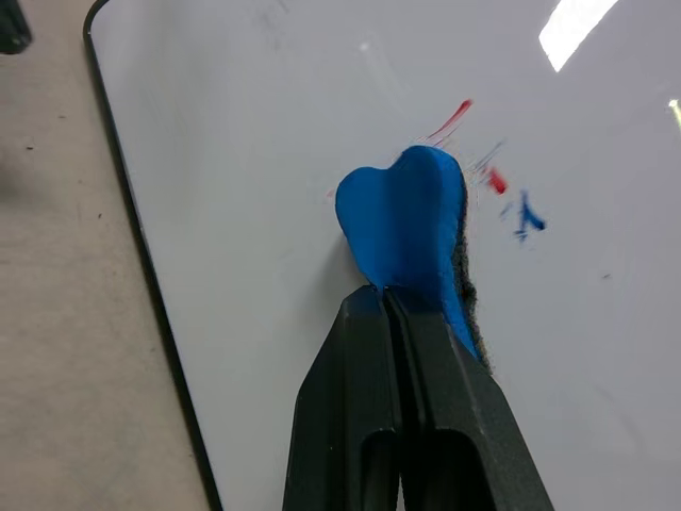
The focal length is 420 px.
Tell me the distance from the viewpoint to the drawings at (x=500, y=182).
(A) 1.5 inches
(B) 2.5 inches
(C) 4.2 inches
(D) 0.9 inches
C
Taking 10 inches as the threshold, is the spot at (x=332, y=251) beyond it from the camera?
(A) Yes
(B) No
B
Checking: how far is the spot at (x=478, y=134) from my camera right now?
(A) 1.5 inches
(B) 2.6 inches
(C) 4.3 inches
C
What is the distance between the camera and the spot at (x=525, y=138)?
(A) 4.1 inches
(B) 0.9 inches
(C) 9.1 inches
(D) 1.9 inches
A
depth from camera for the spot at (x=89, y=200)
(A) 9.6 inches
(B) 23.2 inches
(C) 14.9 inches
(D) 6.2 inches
D
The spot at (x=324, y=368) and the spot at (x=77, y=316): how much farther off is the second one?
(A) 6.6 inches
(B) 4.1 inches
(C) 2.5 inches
C
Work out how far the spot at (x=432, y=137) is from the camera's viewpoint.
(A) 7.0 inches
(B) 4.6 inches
B
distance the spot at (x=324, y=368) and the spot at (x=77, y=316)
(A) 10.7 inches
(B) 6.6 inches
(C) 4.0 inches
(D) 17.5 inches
C
